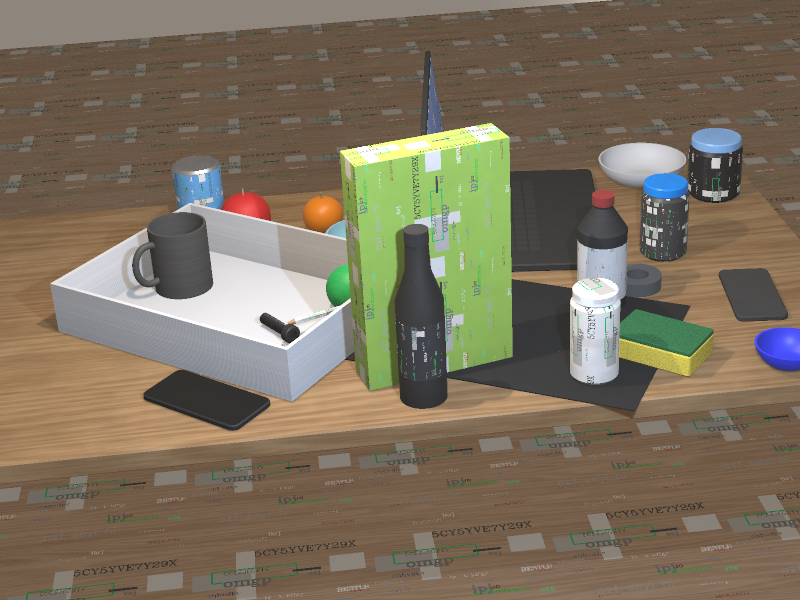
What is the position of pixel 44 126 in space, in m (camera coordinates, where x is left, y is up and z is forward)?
(1.340, 0.654, 5.408)

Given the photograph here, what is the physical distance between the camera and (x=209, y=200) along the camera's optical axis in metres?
2.230

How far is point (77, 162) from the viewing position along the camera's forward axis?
5067 millimetres

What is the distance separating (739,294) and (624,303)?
15.9 cm

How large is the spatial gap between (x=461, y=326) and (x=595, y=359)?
17.5cm

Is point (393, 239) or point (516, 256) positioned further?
point (516, 256)

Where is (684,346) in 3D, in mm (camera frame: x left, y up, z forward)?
(-358, -58, 1804)

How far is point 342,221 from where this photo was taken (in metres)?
2.192

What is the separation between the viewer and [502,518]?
3.103 metres

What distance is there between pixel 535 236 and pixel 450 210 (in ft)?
1.452

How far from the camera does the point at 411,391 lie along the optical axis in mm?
1767

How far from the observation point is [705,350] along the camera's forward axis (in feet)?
6.002

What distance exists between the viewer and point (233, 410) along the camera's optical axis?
69.94 inches

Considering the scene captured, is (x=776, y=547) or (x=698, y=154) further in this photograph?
(x=776, y=547)

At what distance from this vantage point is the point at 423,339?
172.8 centimetres

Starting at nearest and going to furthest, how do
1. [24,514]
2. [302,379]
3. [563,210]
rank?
[302,379], [563,210], [24,514]

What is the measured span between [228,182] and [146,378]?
9.900 feet
